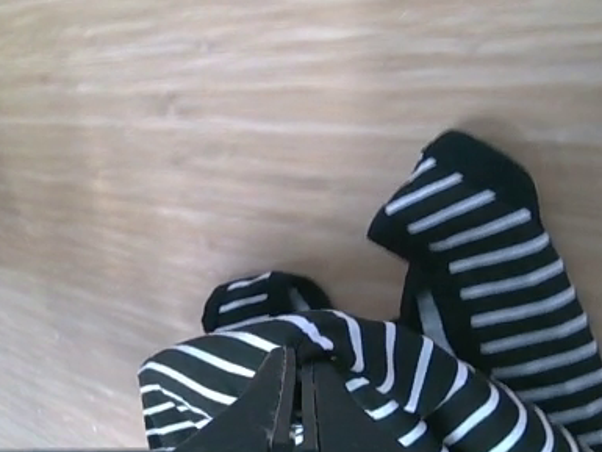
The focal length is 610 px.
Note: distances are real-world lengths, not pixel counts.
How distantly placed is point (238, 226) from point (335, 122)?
7.4cm

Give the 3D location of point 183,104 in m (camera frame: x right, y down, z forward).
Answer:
(-0.053, -0.055, 0.284)

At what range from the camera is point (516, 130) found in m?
0.193

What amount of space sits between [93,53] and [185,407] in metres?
0.190

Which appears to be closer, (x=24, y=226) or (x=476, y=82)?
(x=476, y=82)

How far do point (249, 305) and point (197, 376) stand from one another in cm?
5.6

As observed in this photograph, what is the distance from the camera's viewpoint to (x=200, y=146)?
0.931ft

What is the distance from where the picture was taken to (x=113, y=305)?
366 mm

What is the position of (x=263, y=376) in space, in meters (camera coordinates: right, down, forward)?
(-0.007, 0.029, 0.115)

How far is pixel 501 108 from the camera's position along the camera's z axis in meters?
0.195

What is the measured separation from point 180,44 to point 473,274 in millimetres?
164

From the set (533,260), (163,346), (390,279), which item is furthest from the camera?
(163,346)

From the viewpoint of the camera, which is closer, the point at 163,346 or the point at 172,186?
the point at 172,186

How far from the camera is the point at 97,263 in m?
0.365

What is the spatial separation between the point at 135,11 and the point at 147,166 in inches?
2.81

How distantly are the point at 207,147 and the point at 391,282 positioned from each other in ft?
0.347

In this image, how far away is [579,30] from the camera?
0.176 meters

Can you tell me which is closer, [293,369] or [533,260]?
[293,369]

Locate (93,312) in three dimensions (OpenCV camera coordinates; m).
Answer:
(-0.131, 0.055, 0.384)

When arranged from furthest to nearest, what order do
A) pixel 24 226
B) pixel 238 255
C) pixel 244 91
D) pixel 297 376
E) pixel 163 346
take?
pixel 24 226 > pixel 163 346 > pixel 238 255 > pixel 244 91 > pixel 297 376

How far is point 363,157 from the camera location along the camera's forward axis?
0.231m

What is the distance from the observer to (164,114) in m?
0.294

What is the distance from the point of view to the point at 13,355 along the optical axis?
477 mm
